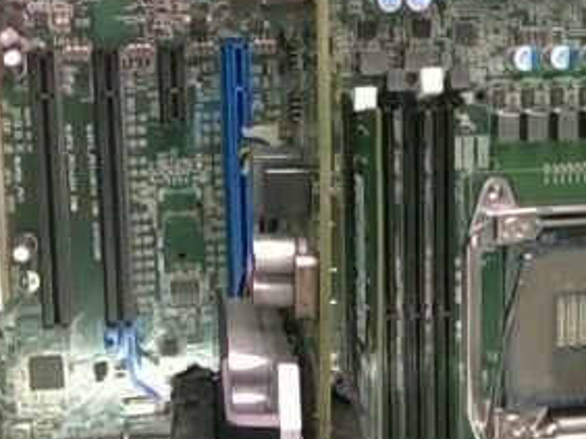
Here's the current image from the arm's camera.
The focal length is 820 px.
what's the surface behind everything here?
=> it's a green circuit board covered in small electronic parts.
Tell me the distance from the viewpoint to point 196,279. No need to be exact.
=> 27 centimetres
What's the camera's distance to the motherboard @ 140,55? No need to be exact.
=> 26 centimetres
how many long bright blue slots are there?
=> just one
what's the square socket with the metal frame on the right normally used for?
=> holding a computer's processor
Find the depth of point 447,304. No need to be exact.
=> 29 centimetres
